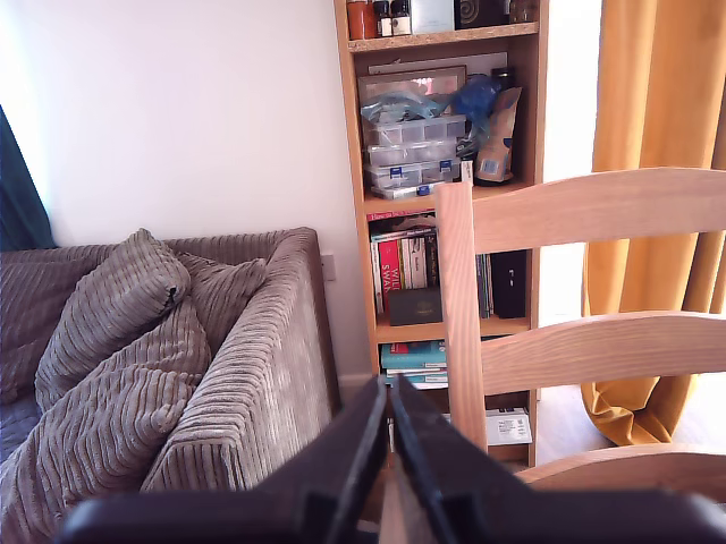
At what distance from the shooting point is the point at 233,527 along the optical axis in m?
0.053

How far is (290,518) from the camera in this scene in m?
0.054

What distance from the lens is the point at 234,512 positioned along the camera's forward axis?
5.5 cm

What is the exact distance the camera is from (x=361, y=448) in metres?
0.092

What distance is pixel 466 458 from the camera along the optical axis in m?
0.087

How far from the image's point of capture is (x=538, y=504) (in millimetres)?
55

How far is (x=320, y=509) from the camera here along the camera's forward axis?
0.208 ft

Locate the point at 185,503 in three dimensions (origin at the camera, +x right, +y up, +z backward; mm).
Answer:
(-20, -26, -57)

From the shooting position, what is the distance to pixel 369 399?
11.3 centimetres

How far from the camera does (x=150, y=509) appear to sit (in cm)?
5.6
